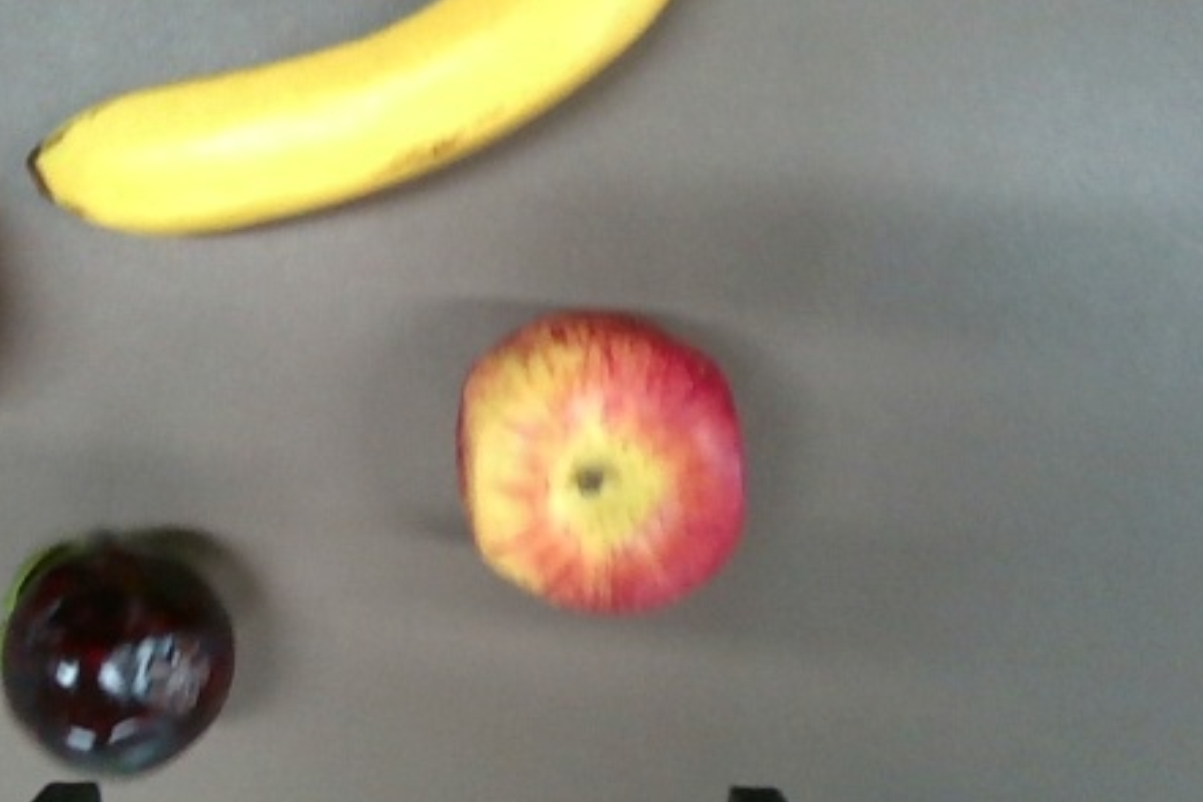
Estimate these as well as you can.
To get the banana to the maroon fruit @ (118, 639), which way does it have to go in the frame: down or up? -> down
In the wrist camera image, does the apple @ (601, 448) need to be moved right or left to be at the maroon fruit @ (118, 639)? -> left
Taking the apple as the fixed target, in which direction, right or left, must the banana travel within the frame? -> right
Would the apple turn out too wide for fingers spreading to 0.04 m? -> Yes
Where is the apple vertically in the frame compared to the banana, up or down? -> down
